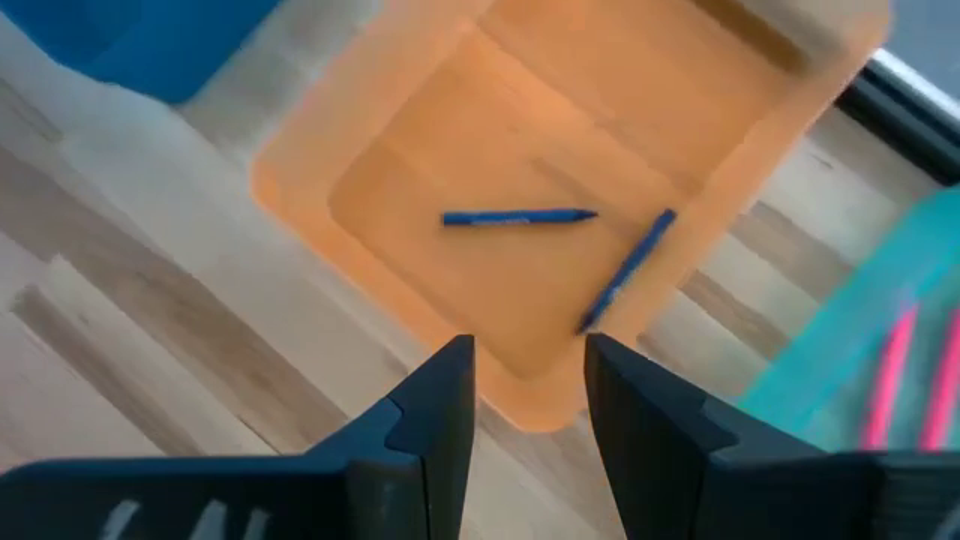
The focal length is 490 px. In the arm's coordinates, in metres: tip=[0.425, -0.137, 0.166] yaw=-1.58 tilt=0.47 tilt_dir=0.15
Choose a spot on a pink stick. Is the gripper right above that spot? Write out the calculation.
Pink stick: pixel (897, 345)
Where the gripper would land: (532, 332)
Gap right in the image ~ 0.201 m
Gap up in the image ~ -0.008 m
Image right, in the arm's axes = (cos(yaw), sin(yaw)) = (cos(-1.58), sin(-1.58)) = (-0.009, -1.000)
Image up, in the arm's axes = (-sin(yaw), cos(yaw)) = (1.000, -0.009)
Move = gap right * image right + gap up * image up = 0.201 * (-0.009, -1.000) + (-0.008) * (1.000, -0.009) = (-0.010, -0.201) m
Goal = tip + move = (0.425, -0.137) + (-0.010, -0.201) = (0.415, -0.338) m
Distance to move = sqrt((-0.010)**2 + (-0.201)**2) = 0.201 m
Lined up (within 0.02 m)? 0.201 >= 0.02, so no
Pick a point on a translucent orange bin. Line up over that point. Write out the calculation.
Translucent orange bin: pixel (624, 107)
Where the gripper would land: (532, 332)
Gap right in the image ~ 0.056 m
Gap up in the image ~ 0.132 m
Image right, in the arm's axes = (cos(yaw), sin(yaw)) = (cos(-1.58), sin(-1.58)) = (-0.009, -1.000)
Image up, in the arm's axes = (-sin(yaw), cos(yaw)) = (1.000, -0.009)
Move = gap right * image right + gap up * image up = 0.056 * (-0.009, -1.000) + 0.132 * (1.000, -0.009) = (0.131, -0.057) m
Goal = tip + move = (0.425, -0.137) + (0.131, -0.057) = (0.556, -0.194) m
Distance to move = sqrt(0.131**2 + (-0.057)**2) = 0.143 m
Already lined up (within 0.02 m)? 0.143 >= 0.02, so no
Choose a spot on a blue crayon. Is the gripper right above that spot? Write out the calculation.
Blue crayon: pixel (635, 260)
Where the gripper would land: (532, 332)
Gap right in the image ~ 0.059 m
Gap up in the image ~ 0.041 m
Image right, in the arm's axes = (cos(yaw), sin(yaw)) = (cos(-1.58), sin(-1.58)) = (-0.009, -1.000)
Image up, in the arm's axes = (-sin(yaw), cos(yaw)) = (1.000, -0.009)
Move = gap right * image right + gap up * image up = 0.059 * (-0.009, -1.000) + 0.041 * (1.000, -0.009) = (0.040, -0.059) m
Goal = tip + move = (0.425, -0.137) + (0.040, -0.059) = (0.465, -0.196) m
Distance to move = sqrt(0.040**2 + (-0.059)**2) = 0.071 m
Lined up (within 0.02 m)? 0.071 >= 0.02, so no
